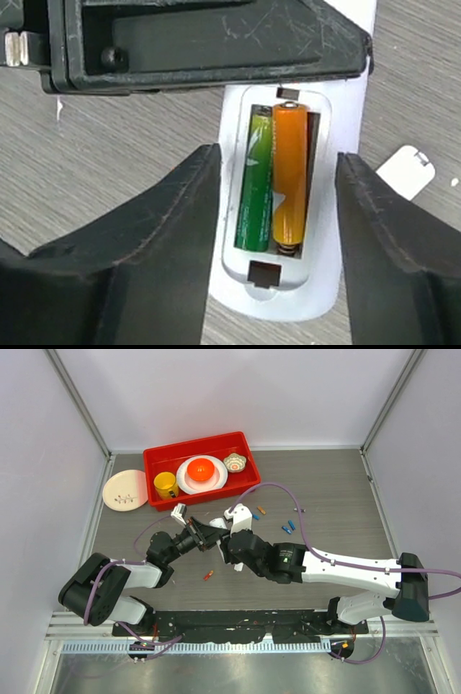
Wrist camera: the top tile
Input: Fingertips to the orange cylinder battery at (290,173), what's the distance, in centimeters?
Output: 0.6 centimeters away.
